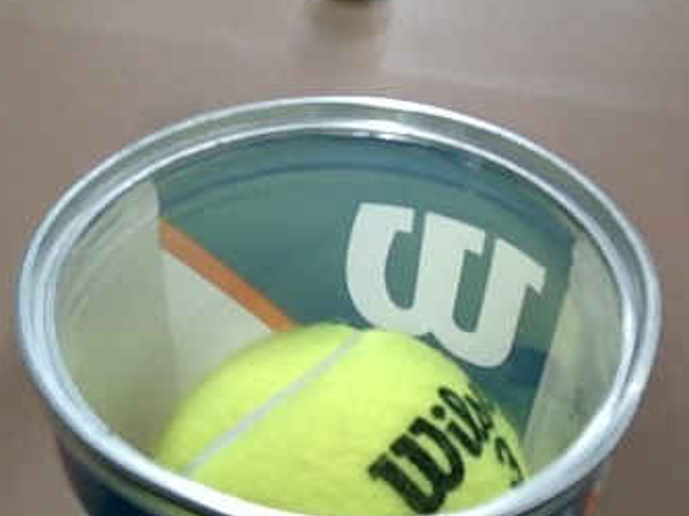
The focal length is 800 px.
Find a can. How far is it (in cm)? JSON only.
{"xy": [254, 221], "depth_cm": 14.2}
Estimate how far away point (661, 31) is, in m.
0.635
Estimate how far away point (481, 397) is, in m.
0.145
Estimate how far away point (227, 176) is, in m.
0.137
